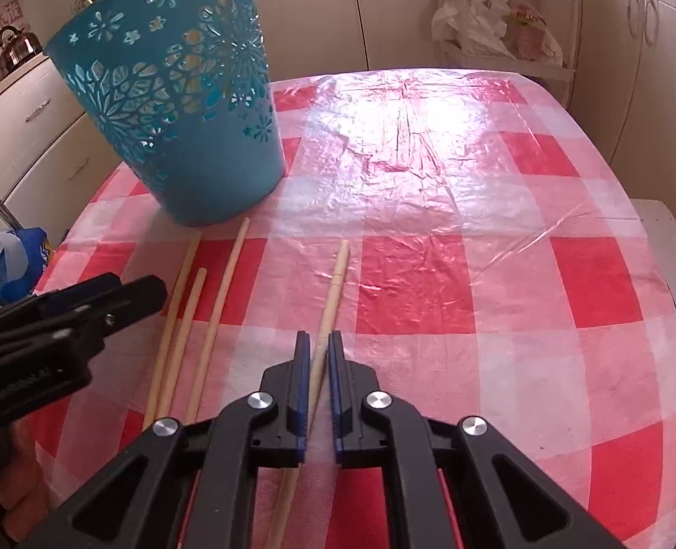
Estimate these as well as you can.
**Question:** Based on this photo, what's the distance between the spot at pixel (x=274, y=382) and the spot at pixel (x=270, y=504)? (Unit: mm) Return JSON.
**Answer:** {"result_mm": 57}

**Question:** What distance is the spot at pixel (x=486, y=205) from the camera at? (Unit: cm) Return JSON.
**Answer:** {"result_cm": 16.3}

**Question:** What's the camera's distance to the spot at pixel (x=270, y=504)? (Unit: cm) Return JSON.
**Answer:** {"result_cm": 9.3}

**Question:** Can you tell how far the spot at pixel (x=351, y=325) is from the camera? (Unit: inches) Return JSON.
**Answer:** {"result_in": 5.4}

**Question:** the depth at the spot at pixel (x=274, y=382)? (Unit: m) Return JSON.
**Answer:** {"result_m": 0.092}

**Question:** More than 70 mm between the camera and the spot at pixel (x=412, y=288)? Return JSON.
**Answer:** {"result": true}

